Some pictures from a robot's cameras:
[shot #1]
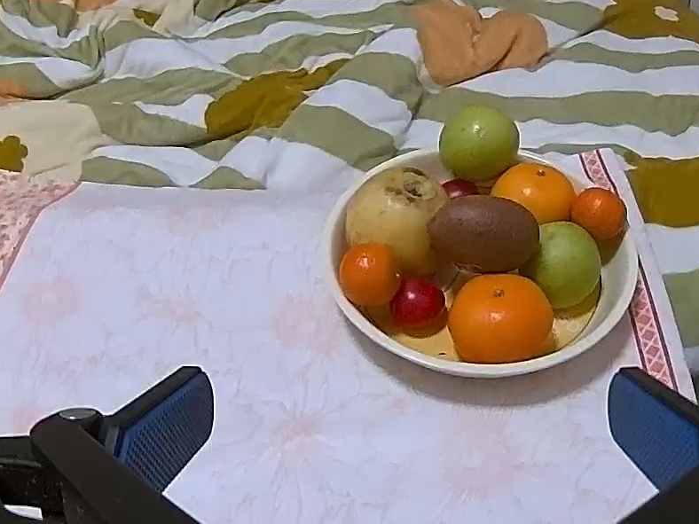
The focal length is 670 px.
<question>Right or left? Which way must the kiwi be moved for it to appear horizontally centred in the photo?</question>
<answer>left</answer>
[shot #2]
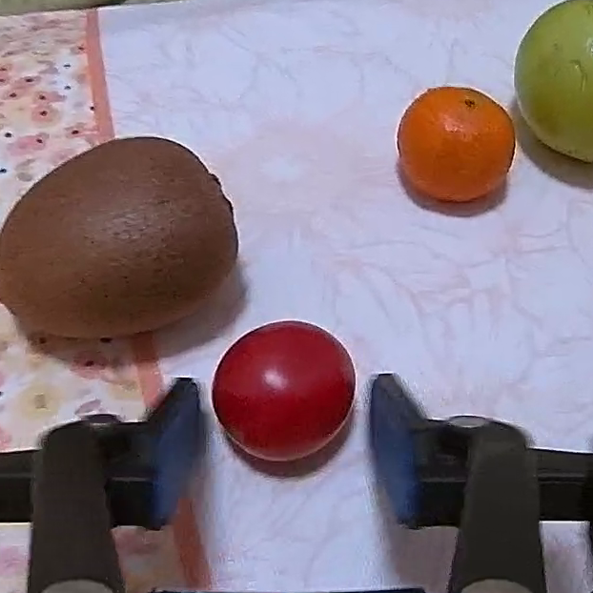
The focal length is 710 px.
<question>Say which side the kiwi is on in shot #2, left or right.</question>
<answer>left</answer>
